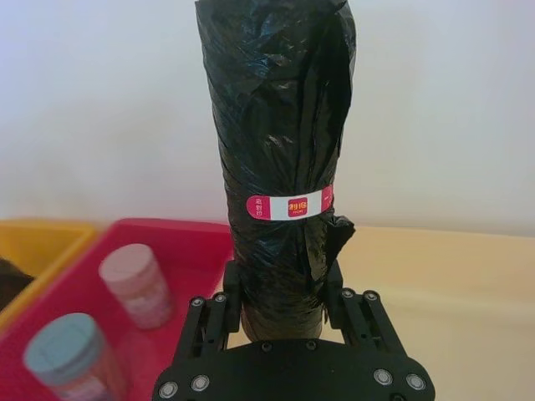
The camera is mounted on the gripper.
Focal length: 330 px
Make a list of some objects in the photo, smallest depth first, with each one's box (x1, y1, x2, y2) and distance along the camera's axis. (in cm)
jar with blue lid: [23, 313, 126, 401]; 23.8 cm
jar with pink lid: [99, 244, 174, 329]; 30.4 cm
red plastic bin: [0, 219, 232, 401]; 39.1 cm
yellow plastic bin: [0, 219, 97, 333]; 43.6 cm

